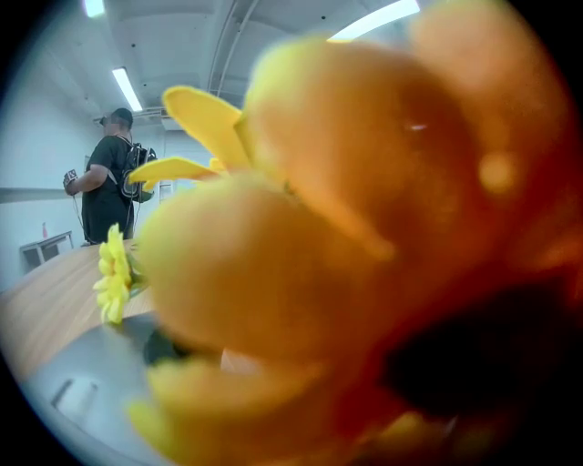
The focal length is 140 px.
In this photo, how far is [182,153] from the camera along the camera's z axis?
9.249ft
